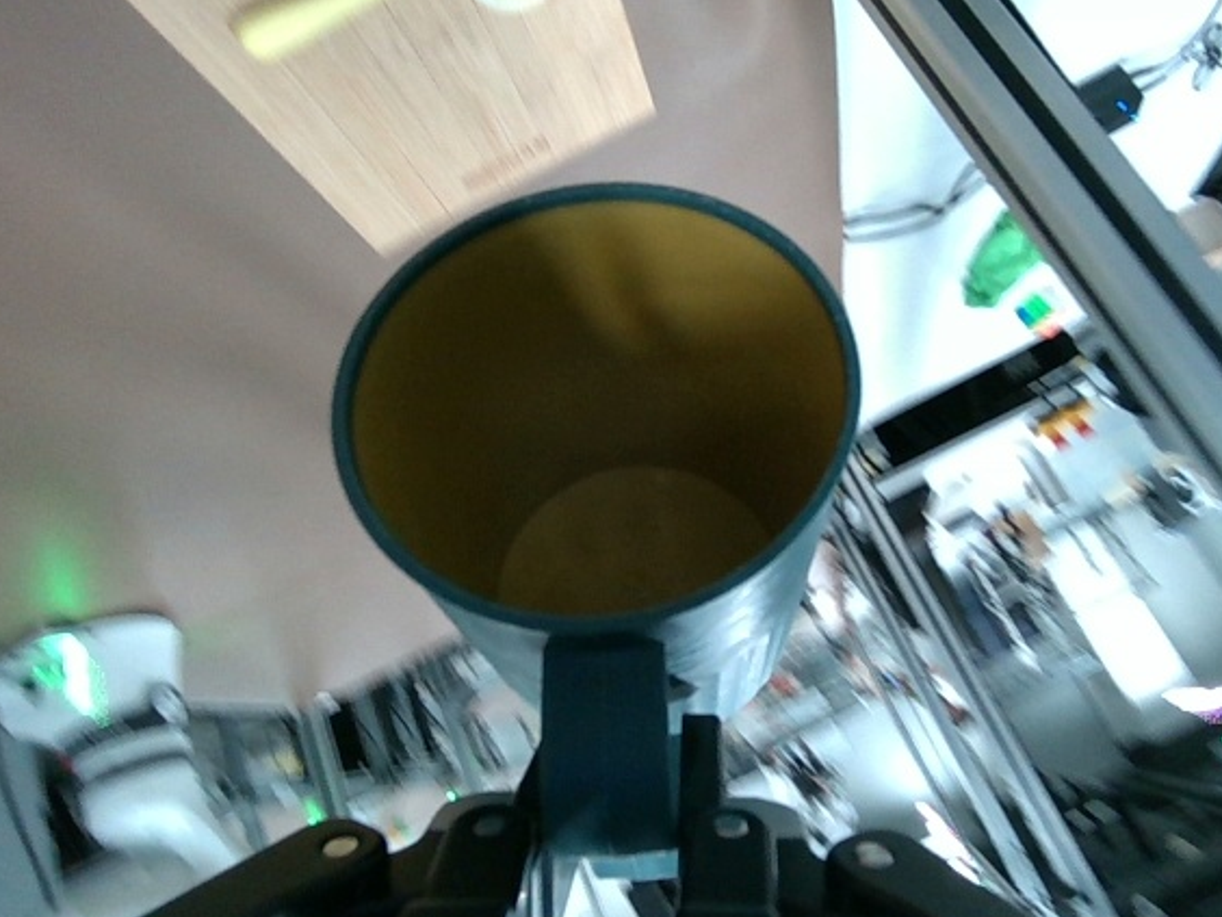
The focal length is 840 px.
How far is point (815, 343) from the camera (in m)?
0.147
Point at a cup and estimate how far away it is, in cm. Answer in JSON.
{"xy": [603, 443], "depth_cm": 20.7}
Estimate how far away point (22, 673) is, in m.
0.944
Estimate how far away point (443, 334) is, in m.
0.160
